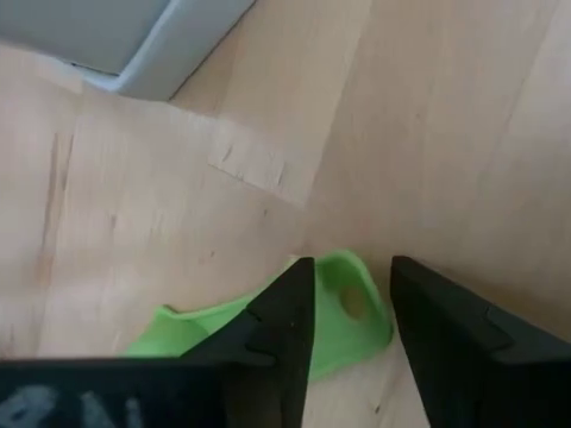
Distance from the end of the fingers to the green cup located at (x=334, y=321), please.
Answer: It's 1.7 centimetres.
